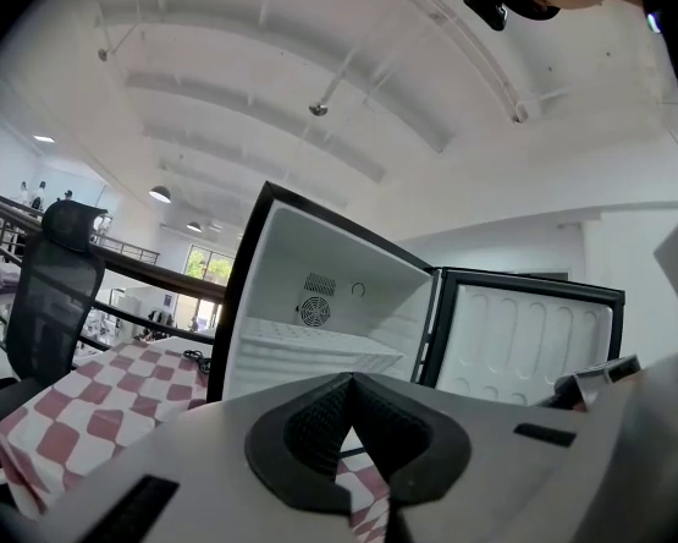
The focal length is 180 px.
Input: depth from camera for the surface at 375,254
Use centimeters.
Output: About 33 centimetres
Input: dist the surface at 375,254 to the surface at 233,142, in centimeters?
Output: About 431 centimetres
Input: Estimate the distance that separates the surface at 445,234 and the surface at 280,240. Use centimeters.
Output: About 223 centimetres
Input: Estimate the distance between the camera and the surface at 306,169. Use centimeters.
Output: About 354 centimetres
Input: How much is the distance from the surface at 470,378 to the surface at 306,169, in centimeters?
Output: About 410 centimetres
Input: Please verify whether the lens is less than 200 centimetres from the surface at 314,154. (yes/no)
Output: No
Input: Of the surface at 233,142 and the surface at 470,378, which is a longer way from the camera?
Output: The surface at 233,142
